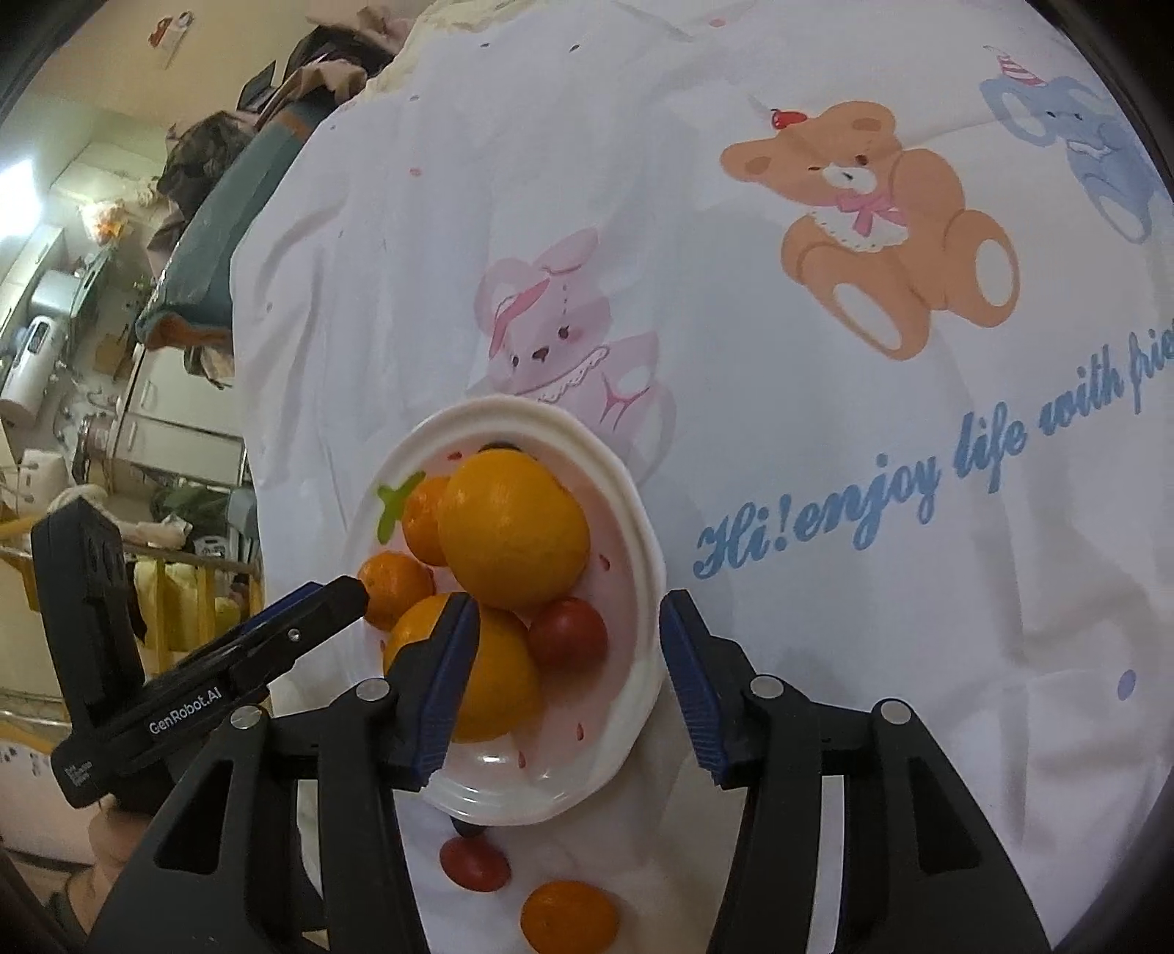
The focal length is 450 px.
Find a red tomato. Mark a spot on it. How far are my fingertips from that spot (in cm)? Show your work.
Where the fingertips would meet: pixel (574, 613), depth ≈ 12.9 cm
Red tomato: pixel (569, 634), depth ≈ 15.8 cm
Forward = object depth − fingertip depth = 15.8 − 12.9 = 2.9 cm
Right of the fingertips ≈ -0.2 cm
Down from the fingertips ≈ 1.6 cm
Total distance = √(forward² + right² + down²) = √(2.9² + (-0.2)² + 1.6²) = 3.3 cm
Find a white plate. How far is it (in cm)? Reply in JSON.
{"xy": [527, 776], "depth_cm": 16.5}
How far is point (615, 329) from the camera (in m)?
0.185
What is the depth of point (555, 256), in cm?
21.4
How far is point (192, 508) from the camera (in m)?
1.657
